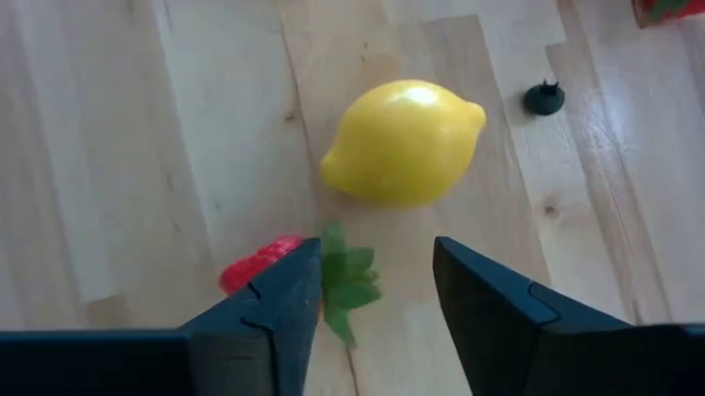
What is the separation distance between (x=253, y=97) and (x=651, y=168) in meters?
0.188

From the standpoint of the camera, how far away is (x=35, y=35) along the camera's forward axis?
12.5 centimetres

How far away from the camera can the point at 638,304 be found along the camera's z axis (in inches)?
6.50

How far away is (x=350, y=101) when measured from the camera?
146 millimetres

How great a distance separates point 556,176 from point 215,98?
150 mm

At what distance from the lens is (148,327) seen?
0.408ft

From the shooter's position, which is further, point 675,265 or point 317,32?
point 675,265

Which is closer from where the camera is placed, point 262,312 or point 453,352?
point 262,312

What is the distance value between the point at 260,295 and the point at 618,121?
0.612 ft

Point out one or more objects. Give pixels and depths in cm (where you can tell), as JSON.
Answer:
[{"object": "lemon", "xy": [402, 140], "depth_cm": 11.1}, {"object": "red strawberry", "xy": [245, 270]}]

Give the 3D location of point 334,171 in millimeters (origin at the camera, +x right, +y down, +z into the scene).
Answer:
(-5, -8, 116)

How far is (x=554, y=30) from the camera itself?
168mm

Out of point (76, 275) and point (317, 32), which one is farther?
point (317, 32)

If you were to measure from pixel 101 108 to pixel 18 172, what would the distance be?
34 mm

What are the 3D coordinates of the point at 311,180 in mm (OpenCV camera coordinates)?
(-15, -6, 140)

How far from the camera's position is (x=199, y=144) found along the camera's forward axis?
0.133 m

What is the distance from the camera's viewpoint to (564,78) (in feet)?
0.549

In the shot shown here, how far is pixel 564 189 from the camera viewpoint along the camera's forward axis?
0.162 meters
